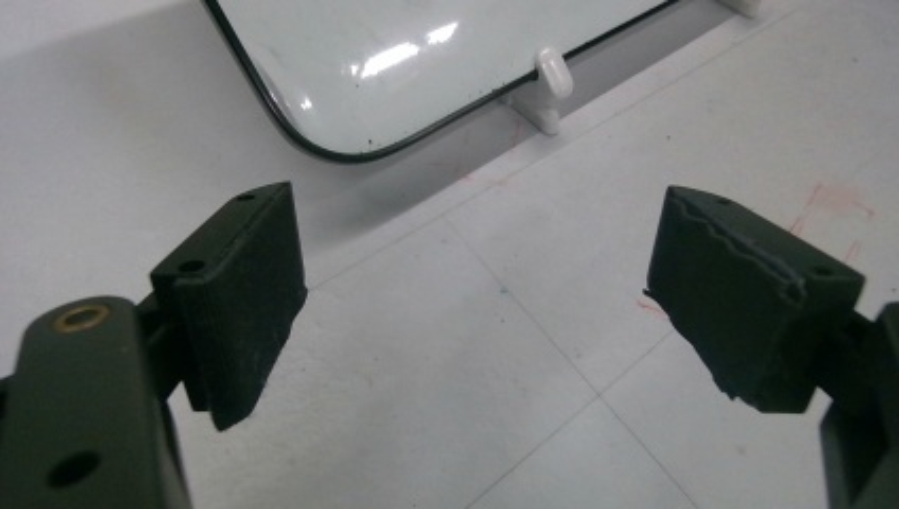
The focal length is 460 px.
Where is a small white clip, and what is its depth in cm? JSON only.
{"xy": [535, 100], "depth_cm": 21.1}
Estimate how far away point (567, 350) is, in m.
0.17
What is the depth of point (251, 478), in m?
0.14
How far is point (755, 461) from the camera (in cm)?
15.0
